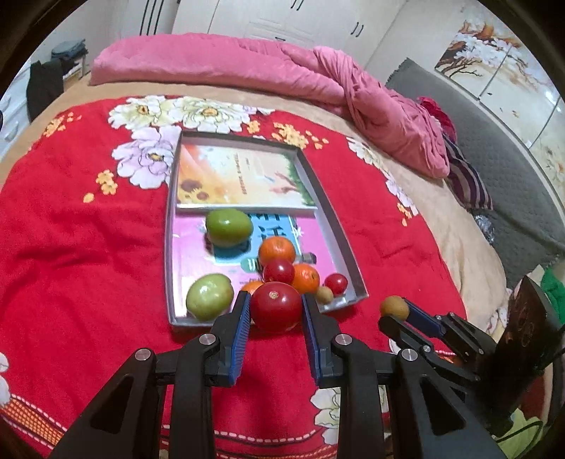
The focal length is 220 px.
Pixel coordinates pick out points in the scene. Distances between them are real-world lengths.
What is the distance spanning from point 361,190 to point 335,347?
41.0cm

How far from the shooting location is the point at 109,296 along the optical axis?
17.1cm

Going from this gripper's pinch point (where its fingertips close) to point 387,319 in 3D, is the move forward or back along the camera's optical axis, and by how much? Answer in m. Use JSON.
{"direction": "forward", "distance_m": 0.028}

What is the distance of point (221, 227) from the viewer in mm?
227

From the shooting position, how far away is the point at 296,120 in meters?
0.487

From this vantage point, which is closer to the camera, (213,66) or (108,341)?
(108,341)

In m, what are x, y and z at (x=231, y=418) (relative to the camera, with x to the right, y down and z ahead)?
(-0.044, 0.168, 0.154)

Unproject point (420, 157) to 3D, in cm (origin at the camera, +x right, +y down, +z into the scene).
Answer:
(54.7, -32.4, 66.4)

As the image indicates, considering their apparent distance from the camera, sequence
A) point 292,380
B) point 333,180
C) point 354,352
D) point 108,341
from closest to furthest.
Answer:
point 354,352, point 108,341, point 292,380, point 333,180

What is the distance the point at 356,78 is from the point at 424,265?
722mm

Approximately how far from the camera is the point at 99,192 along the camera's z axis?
211 millimetres

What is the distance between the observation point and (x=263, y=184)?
327mm

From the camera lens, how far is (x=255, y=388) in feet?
0.593

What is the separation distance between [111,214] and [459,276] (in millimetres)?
716

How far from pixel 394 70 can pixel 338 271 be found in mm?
2418

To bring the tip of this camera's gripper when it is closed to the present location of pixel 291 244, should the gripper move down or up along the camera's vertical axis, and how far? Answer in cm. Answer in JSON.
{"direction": "up", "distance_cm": 3.2}

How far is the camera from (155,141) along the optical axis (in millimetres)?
299

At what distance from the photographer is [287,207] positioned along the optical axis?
1.020 ft

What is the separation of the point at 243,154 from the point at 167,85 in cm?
41.5

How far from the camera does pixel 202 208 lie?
258 mm

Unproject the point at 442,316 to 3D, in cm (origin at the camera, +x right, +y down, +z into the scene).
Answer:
(16.2, 7.4, 16.0)

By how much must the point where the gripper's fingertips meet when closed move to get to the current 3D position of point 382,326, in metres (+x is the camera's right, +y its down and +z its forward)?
(0.090, 0.038, 0.032)

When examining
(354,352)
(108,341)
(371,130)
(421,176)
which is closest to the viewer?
(354,352)

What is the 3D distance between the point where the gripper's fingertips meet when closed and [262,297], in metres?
0.024

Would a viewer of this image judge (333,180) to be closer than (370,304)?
No

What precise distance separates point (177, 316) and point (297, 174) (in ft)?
0.982

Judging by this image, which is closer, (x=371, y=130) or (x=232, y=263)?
(x=232, y=263)
